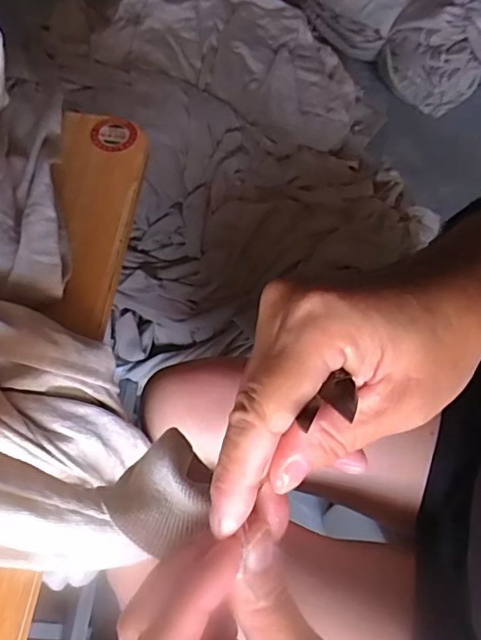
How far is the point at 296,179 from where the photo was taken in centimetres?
84.5

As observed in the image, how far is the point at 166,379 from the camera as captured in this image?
434 millimetres

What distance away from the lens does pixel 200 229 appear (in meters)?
0.78

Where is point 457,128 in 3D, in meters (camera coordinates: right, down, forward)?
(0.460, -0.399, 1.206)

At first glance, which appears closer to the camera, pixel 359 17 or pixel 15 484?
pixel 15 484

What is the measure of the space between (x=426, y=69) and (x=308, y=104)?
0.37 metres

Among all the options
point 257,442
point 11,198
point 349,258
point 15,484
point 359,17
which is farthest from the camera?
point 359,17

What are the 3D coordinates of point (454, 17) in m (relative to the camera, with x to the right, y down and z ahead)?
(0.400, -0.560, 1.084)

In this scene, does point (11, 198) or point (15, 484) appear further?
point (11, 198)

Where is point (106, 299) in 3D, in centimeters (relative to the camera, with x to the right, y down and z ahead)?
(-10.5, -1.3, 41.3)

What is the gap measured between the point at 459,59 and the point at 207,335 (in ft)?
2.46

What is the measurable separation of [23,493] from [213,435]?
19.6 cm

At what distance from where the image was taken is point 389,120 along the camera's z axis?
3.901ft

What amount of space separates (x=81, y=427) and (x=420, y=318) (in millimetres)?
246

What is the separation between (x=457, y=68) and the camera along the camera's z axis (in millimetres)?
1098

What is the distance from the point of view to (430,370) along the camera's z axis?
0.19 metres

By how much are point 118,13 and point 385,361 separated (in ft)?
2.69

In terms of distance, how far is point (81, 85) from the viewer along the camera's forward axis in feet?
2.67

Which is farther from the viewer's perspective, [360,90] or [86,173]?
[360,90]

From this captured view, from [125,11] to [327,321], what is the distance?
2.640 ft

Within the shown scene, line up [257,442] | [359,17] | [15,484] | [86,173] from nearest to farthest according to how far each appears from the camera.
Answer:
[257,442] → [15,484] → [86,173] → [359,17]

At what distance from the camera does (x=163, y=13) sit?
2.638 ft

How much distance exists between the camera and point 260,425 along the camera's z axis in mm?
171
